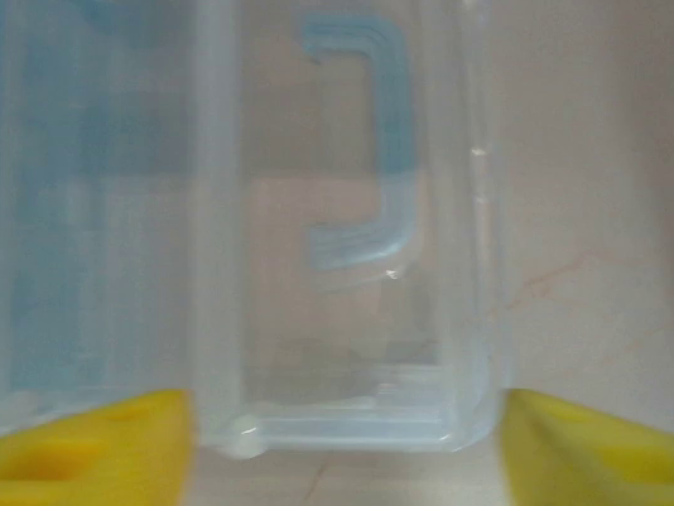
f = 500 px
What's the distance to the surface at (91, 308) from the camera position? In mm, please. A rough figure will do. 263
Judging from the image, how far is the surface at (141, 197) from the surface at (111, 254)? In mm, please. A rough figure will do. 34
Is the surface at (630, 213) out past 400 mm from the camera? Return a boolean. False
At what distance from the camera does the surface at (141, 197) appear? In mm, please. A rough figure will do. 265
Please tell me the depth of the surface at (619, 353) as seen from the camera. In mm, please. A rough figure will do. 219
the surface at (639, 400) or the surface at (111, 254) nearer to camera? surface at (639, 400)
